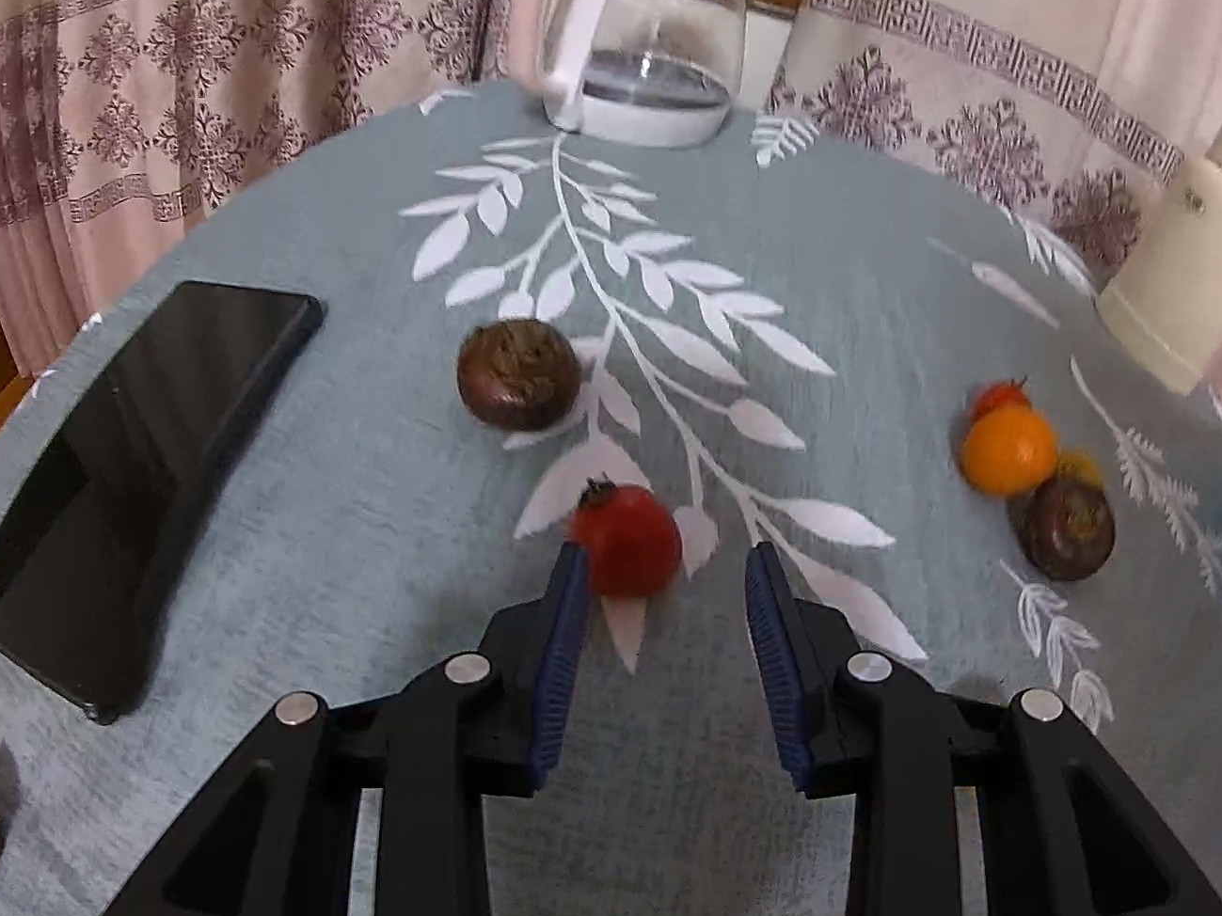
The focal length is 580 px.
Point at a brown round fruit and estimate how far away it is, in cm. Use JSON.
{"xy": [515, 371], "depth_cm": 17.1}
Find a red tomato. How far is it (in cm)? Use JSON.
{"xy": [629, 536], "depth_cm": 13.7}
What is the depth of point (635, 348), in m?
0.217
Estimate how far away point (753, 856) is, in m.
0.103
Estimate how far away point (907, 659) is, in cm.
14.9
